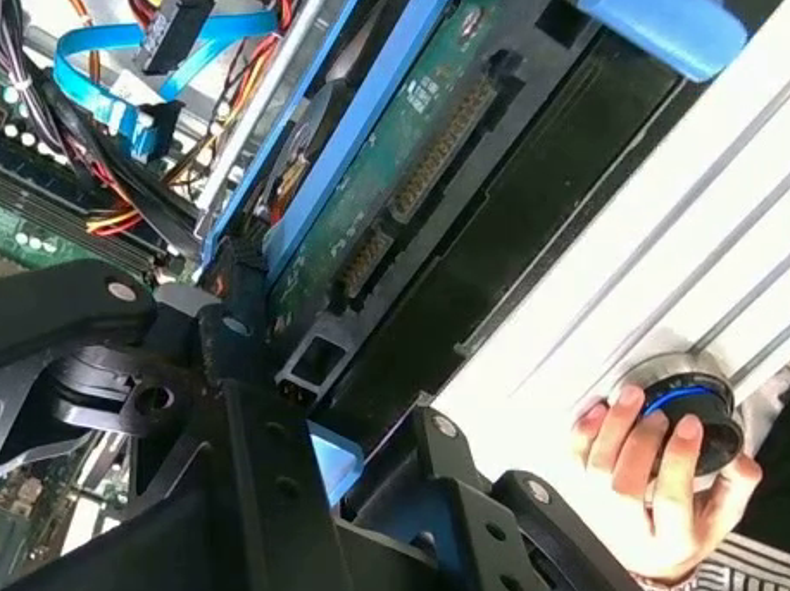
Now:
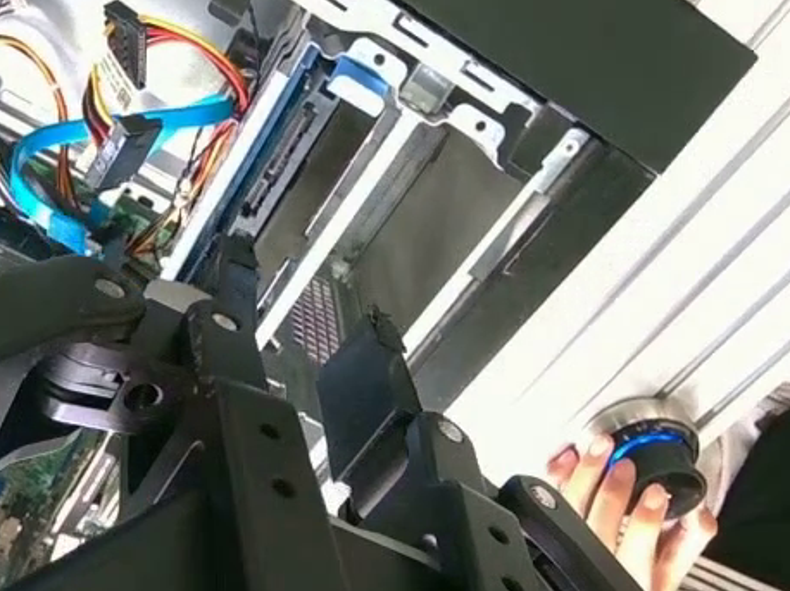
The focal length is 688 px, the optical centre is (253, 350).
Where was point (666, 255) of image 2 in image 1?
[703, 200]
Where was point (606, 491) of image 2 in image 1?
[636, 439]
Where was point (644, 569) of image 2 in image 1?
[680, 525]
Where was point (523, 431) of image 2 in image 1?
[553, 388]
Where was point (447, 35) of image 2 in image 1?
out of view
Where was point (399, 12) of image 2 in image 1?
out of view
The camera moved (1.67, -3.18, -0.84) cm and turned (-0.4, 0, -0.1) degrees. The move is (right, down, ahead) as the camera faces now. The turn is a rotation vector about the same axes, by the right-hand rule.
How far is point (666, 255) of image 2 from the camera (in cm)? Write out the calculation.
Same point in image 1: (703, 200)
Lens distortion: small
Without the rotation = (703, 200) rotated by (0.4, 0, 0.1) degrees = (704, 196)
Parallax in y = 196 - 255 = -59 px
Pixels from centre = 196 - 350 = -154 px
Depth = (focal length · move down - pixels from centre · move ahead) / parallax = (688 · (-3.18) - (-154) · (-0.84)) / (-59) = (-2187.84 - 129.36) / (-59) = -2317.2 / (-59) = 39.3 cm
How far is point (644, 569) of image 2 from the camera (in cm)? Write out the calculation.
Same point in image 1: (680, 525)
Lens distortion: small
Without the rotation = (680, 525) rotated by (0.4, 0, 0.1) degrees = (679, 521)
Parallax in y = 521 - 569 = -48 px
Pixels from centre = 521 - 350 = 171 px
Depth = (focal length · move down - pixels from centre · move ahead) / parallax = (688 · (-3.18) - 171 · (-0.84)) / (-48) = (-2187.84 - (-143.64)) / (-48) = -2044.2 / (-48) = 42.6 cm
